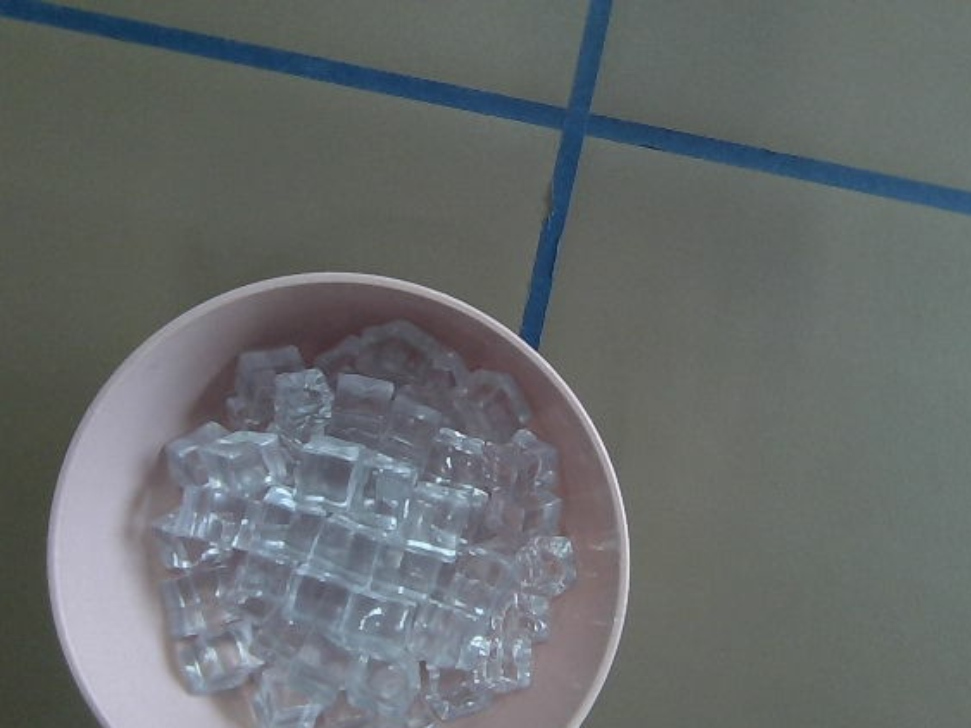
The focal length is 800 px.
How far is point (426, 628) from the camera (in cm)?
32.2
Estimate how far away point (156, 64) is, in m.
0.365
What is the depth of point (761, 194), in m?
0.365
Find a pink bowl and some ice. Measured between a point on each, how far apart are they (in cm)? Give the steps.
Pink bowl: at (99, 570), depth ≈ 29.8 cm
Ice: at (347, 535), depth ≈ 31.2 cm
Offset across the image ≈ 9.1 cm
Depth offset = 31.2 - 29.8 = 1.4 cm
Straight-line distance = sqrt(offset across the image^2 + depth offset^2) = sqrt(9.1^2 + 1.4^2) = 9.2 cm
